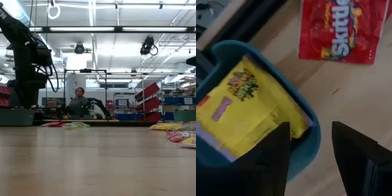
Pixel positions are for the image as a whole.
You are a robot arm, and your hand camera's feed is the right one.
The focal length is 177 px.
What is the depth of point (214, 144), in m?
0.147
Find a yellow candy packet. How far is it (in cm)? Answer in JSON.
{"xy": [245, 106], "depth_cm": 13.9}
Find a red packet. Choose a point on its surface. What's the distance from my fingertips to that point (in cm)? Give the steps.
Where the fingertips would meet: at (308, 130), depth ~ 11.0 cm
Red packet: at (348, 27), depth ~ 14.7 cm
Ahead = object depth - fingertip depth = 14.7 - 11.0 = 3.7 cm
Right of the fingertips ~ 3.7 cm
Down from the fingertips ~ -8.0 cm
Distance = sqrt(ahead**2 + right**2 + down**2) = sqrt(3.7**2 + 3.7**2 + (-8.0)**2) = 9.6 cm
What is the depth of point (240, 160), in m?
0.062
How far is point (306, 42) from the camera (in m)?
0.164
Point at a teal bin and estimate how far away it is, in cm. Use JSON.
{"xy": [304, 149], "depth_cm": 13.3}
